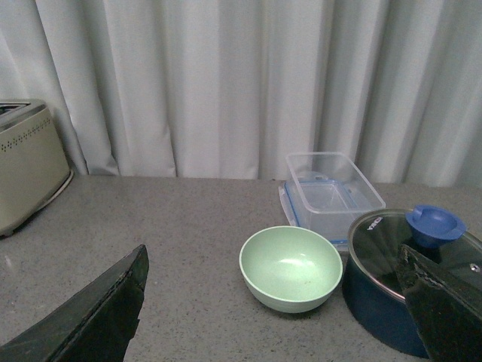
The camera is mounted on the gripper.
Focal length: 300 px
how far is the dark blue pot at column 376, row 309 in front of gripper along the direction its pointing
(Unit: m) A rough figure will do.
Looks like 0.15 m.
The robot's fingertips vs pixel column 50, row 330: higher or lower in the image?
The robot's fingertips are higher in the image.
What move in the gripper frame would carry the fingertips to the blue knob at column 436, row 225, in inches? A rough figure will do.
Shift 8 in right, 5 in down and 8 in forward.
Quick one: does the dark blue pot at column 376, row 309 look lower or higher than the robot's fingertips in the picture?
The dark blue pot at column 376, row 309 is lower in the picture.
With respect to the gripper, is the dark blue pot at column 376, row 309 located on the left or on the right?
I'm going with right.
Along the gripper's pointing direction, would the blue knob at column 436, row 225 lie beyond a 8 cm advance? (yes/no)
Yes.
